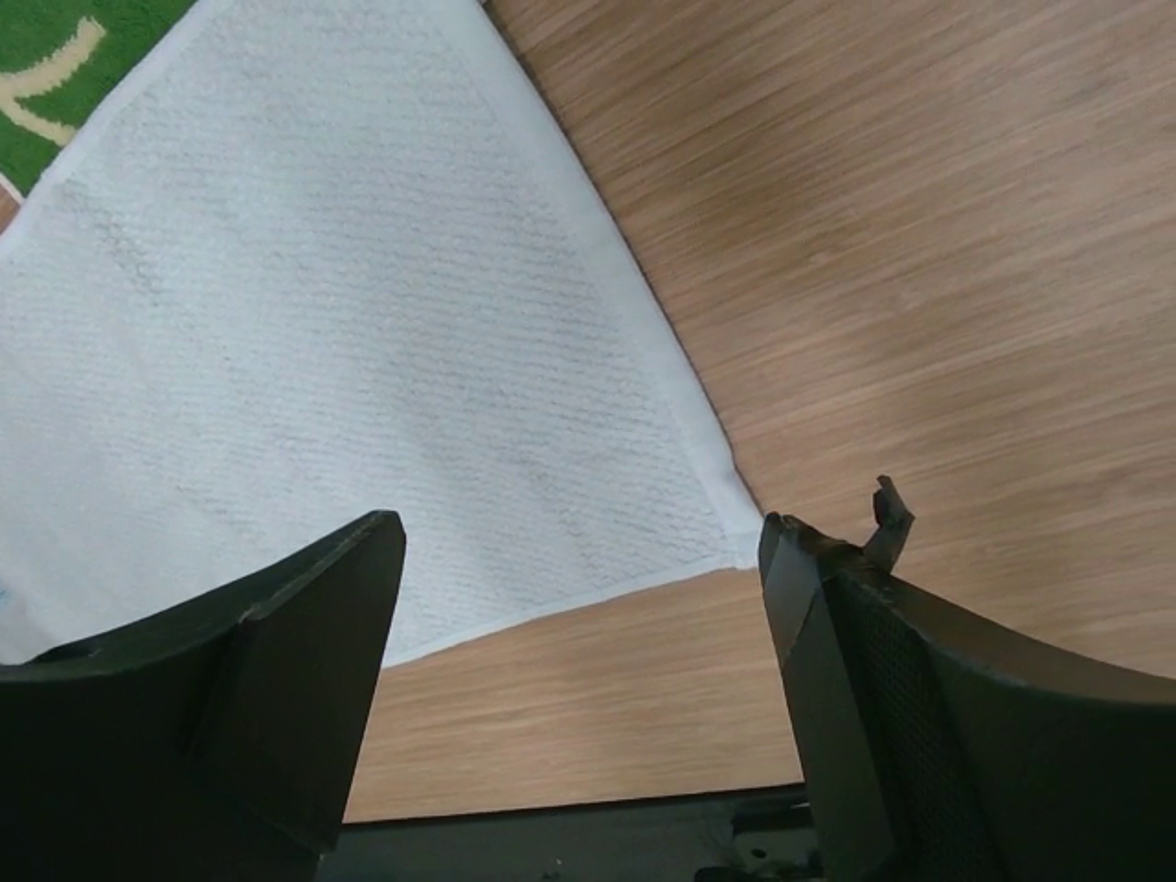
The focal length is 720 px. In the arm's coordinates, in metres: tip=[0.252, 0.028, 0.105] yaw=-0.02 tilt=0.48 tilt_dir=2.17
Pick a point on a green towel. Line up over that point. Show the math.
Green towel: at (67, 50)
Where the gripper would land: (667, 365)
Offset right in the picture ≈ -0.198 m
Offset up in the picture ≈ 0.088 m
Picture right, in the arm's axes = (cos(yaw), sin(yaw)) = (cos(-0.02), sin(-0.02)) = (1.000, -0.020)
Picture up, in the arm's axes = (-sin(yaw), cos(yaw)) = (0.020, 1.000)
Move = offset right * picture right + offset up * picture up = -0.198 * (1.000, -0.020) + 0.088 * (0.020, 1.000) = (-0.196, 0.092) m
Target = tip + move = (0.252, 0.028) + (-0.196, 0.092) = (0.056, 0.120) m
Distance to move = sqrt((-0.196)^2 + 0.092^2) = 0.217 m
Lined up to begin with (within 0.02 m)? 0.217 >= 0.02, so no
